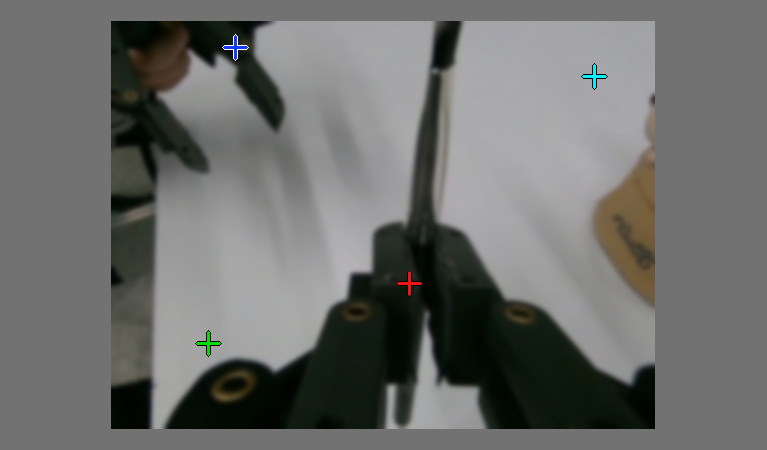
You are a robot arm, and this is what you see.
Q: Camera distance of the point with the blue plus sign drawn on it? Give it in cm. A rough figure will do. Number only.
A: 22
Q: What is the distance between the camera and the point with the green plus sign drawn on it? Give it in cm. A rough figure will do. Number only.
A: 24
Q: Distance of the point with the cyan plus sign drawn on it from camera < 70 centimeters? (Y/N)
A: Y
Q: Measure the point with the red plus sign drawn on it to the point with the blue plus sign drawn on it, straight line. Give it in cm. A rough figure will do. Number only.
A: 21
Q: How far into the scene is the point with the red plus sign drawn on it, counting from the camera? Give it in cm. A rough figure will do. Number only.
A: 8
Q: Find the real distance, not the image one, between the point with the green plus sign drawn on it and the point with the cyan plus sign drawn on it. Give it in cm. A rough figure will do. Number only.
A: 36
